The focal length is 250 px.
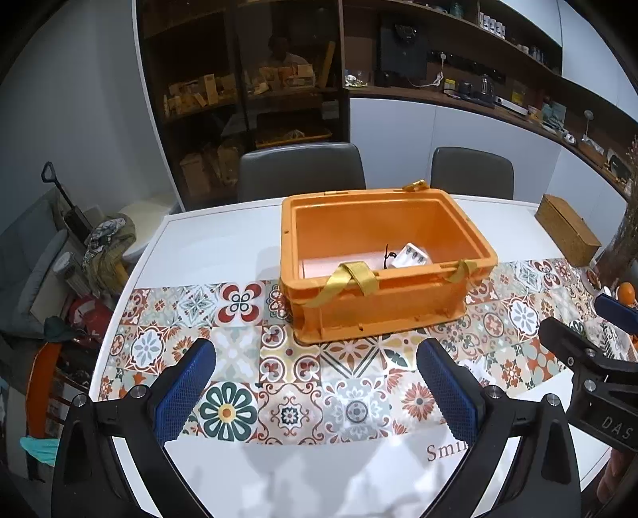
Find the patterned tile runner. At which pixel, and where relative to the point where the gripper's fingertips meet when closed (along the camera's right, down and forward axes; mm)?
(279, 383), offset (-53, 129, 199)

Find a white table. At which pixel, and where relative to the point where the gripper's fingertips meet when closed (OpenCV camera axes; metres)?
(223, 235), offset (-0.226, -0.122, 0.439)

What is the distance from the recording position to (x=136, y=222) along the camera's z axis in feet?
3.781

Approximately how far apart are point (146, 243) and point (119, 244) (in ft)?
0.636

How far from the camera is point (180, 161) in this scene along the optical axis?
3.399 feet

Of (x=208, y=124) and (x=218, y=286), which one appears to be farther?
(x=208, y=124)

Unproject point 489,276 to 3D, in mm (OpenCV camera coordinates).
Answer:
(378, 11, 437)

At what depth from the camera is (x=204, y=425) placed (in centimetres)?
28.0

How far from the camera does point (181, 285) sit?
1.534 ft

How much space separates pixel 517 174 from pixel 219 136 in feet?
5.960

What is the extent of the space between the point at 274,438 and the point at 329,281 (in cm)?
22.7

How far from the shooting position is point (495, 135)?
87.2 cm

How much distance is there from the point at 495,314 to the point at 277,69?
1327 millimetres

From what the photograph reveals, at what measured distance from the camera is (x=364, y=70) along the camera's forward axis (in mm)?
868

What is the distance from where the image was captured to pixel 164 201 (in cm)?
127.8

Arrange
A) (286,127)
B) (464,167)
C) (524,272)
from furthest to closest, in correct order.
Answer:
(286,127)
(464,167)
(524,272)

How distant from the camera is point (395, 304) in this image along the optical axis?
1.085ft

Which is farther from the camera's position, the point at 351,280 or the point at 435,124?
the point at 435,124

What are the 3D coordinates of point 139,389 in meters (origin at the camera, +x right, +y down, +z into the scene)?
(-0.065, 0.044, 0.065)
